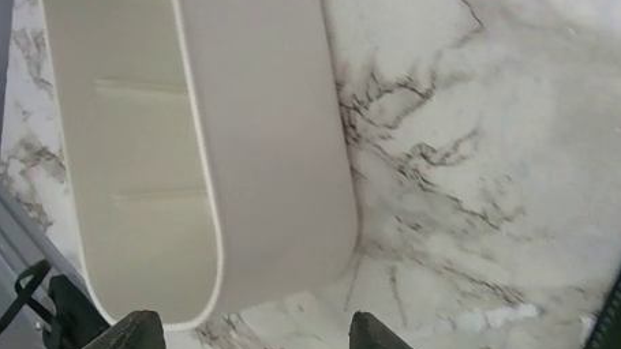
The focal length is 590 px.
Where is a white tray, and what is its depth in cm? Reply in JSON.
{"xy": [205, 152], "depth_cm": 19.5}
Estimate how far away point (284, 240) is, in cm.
22.0
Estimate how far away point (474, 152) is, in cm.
21.2
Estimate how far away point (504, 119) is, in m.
0.202
